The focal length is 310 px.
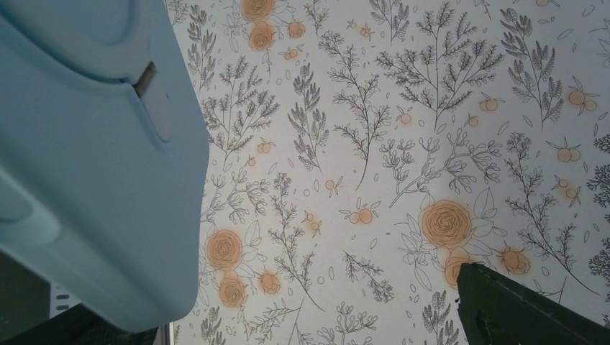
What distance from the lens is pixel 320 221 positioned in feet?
0.92

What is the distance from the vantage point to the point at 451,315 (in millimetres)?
242

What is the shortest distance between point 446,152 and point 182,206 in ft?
0.79

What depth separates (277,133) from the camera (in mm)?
303

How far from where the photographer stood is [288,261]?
28.2cm

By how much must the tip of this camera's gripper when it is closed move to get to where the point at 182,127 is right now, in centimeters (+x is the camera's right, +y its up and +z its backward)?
(-3.7, 4.7, 0.8)

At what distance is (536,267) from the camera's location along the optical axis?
23.2 cm

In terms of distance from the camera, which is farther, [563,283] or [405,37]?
[405,37]

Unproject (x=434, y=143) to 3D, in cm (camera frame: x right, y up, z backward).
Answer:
(11.0, 2.7, -26.5)

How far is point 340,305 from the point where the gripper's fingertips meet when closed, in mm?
189

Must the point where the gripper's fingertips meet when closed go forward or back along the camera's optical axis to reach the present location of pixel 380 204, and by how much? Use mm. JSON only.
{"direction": "forward", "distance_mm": 174}

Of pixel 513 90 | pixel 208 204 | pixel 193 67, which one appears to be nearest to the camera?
pixel 513 90

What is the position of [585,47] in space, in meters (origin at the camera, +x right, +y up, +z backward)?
(0.224, 0.103, -0.246)

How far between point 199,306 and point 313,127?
206mm

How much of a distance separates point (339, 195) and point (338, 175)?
18mm

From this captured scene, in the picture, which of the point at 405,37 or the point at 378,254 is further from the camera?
the point at 405,37

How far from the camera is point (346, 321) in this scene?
0.26m

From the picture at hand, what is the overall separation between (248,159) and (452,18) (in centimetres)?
22.9

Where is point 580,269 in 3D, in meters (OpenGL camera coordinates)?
(0.202, -0.069, -0.225)

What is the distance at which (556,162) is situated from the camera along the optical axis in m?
0.24

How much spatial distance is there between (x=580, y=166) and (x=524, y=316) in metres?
0.24

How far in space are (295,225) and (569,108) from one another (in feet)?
0.80

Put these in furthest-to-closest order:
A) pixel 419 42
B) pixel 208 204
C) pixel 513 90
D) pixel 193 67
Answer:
pixel 193 67
pixel 208 204
pixel 419 42
pixel 513 90

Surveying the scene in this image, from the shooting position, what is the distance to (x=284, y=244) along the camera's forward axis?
28.5 centimetres

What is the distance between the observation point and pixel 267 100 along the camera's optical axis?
12.26 inches

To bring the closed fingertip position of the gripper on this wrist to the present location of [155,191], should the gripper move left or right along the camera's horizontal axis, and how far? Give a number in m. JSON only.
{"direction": "left", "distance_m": 0.033}
